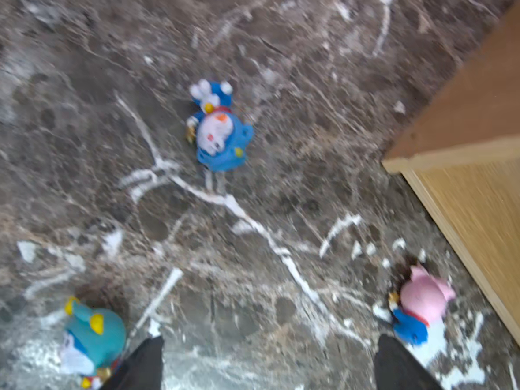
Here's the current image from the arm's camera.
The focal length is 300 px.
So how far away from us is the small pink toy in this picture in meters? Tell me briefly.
Close to 0.211 m.
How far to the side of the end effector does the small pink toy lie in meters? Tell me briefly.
Just about 0.106 m right.
